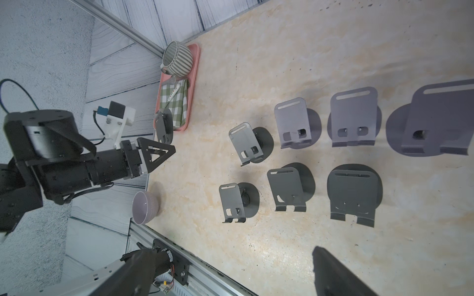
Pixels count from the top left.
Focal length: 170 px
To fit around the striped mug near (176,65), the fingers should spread 11.1 cm.
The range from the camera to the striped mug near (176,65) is 56.0 cm.
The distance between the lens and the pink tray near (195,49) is 59.4 cm.
